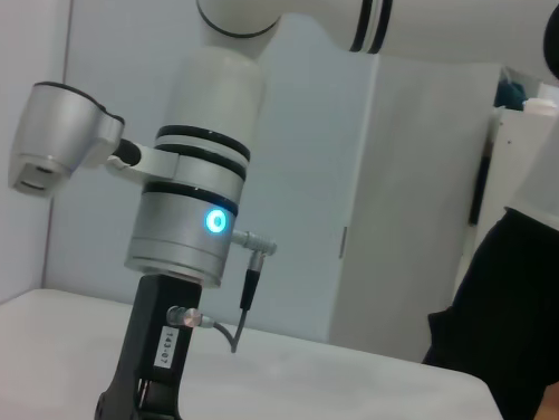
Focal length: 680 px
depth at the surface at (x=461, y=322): 1046 mm.
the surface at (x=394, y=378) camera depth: 794 mm.
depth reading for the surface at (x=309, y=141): 830 mm.
